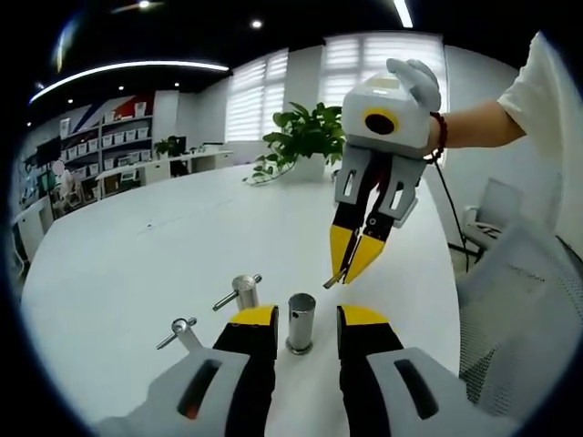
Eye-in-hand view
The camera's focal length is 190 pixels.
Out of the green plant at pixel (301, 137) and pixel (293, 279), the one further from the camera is the green plant at pixel (301, 137).
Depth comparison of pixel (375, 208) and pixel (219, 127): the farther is pixel (219, 127).
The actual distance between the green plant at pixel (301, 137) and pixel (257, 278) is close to 69.1 centimetres.
